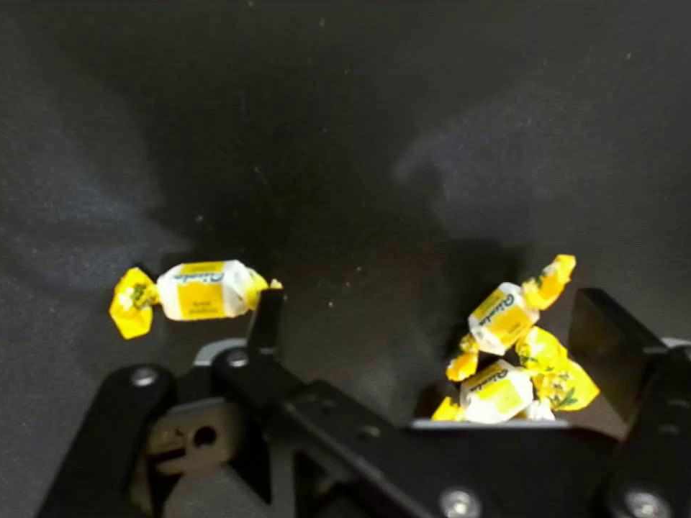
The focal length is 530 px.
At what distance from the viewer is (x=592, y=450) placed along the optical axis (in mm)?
91

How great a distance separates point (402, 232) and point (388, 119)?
1.44 inches

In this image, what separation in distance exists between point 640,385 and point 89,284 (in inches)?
6.09

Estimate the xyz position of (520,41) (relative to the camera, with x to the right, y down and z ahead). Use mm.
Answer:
(54, -67, 165)

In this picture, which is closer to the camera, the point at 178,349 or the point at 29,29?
the point at 29,29

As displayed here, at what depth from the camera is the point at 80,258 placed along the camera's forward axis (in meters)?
0.16

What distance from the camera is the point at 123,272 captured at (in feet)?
0.53

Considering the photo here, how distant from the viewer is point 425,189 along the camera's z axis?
17.2cm

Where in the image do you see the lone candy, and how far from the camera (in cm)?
(201, 291), 15.3 cm

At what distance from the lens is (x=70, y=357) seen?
0.546 feet

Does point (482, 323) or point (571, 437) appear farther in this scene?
point (482, 323)

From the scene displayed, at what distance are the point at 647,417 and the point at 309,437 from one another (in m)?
0.06

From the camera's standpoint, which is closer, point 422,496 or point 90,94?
point 422,496

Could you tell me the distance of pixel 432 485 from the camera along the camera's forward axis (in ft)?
0.24

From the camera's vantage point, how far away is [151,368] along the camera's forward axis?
108 millimetres

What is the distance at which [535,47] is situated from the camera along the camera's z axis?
0.545 ft

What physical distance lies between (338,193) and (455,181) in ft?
0.13

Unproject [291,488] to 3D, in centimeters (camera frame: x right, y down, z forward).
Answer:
(-1.0, 4.4, 10.0)
